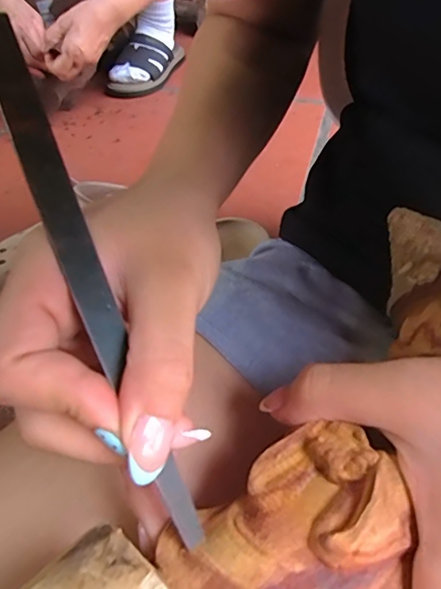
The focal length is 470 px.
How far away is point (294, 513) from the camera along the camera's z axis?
15.9cm

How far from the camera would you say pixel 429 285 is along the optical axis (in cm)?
22.8

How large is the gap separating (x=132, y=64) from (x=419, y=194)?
0.700 meters

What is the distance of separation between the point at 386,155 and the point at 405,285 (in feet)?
0.294

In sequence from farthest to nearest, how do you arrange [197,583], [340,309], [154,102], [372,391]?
[154,102] → [340,309] → [372,391] → [197,583]

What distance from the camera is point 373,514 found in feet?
0.490

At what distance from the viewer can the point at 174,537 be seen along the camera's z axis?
15.9cm

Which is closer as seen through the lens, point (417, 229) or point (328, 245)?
point (417, 229)

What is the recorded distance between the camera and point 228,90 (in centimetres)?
25.6

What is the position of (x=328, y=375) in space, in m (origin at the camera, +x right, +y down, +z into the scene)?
(0.037, 0.026, 0.175)

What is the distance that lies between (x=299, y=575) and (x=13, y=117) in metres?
0.164

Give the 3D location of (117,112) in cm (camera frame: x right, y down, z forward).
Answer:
(-17.9, -31.8, 76.4)

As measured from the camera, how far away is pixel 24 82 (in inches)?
6.01

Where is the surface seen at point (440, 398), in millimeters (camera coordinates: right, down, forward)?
(68, 30, 159)

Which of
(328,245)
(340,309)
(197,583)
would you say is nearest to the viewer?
(197,583)

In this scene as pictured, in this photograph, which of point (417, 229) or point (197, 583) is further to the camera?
point (417, 229)

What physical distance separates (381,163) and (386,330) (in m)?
0.100

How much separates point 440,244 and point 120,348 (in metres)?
0.155

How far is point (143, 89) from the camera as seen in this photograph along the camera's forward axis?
2.715 feet

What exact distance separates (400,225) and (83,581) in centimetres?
19.7

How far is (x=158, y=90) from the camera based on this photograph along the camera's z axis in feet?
2.737

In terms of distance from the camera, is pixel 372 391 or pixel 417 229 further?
pixel 417 229

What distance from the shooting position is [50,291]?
5.81 inches
